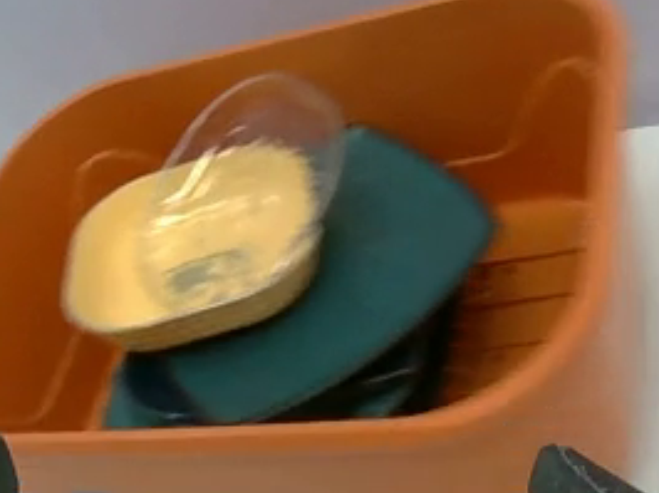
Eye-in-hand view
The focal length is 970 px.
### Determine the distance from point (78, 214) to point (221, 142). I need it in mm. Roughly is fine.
about 122 millimeters

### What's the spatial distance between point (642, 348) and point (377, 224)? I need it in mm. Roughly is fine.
about 163 millimeters

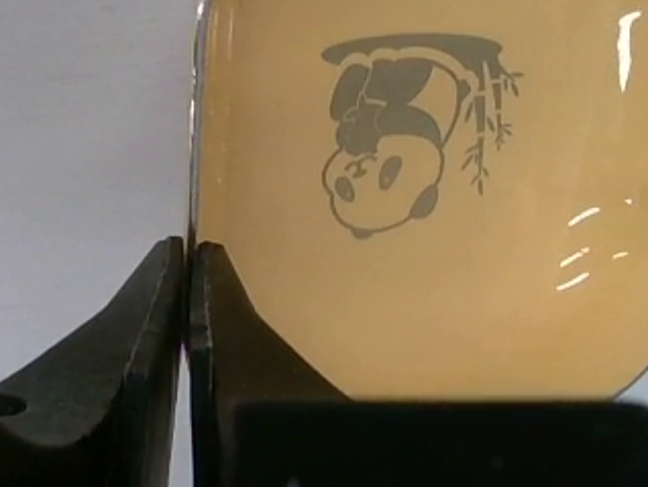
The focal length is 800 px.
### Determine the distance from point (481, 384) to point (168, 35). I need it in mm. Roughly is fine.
about 152 millimeters

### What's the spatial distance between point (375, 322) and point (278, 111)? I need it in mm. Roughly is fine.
about 55 millimeters

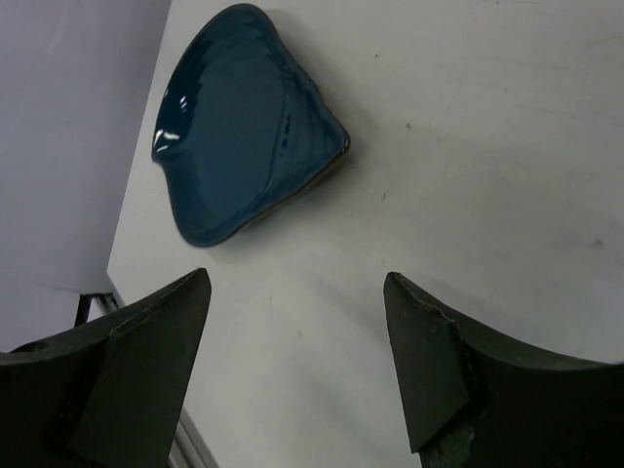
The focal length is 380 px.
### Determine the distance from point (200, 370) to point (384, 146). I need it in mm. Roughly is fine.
about 228 millimeters

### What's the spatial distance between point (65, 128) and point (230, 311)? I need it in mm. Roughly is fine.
about 303 millimeters

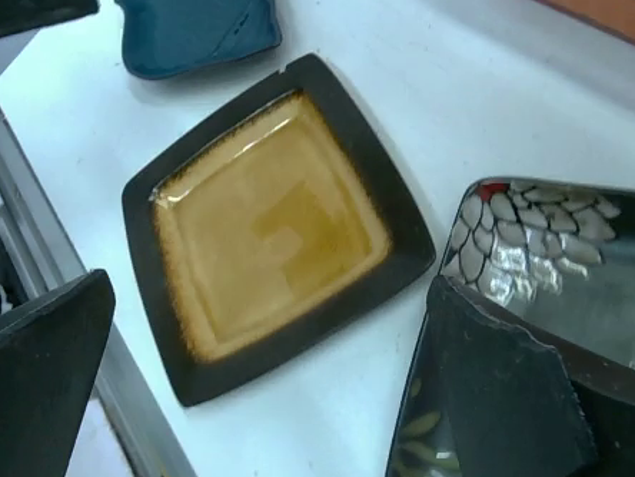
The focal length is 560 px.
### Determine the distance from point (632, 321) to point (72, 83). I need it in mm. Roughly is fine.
about 535 millimeters

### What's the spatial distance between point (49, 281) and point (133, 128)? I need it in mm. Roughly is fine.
about 157 millimeters

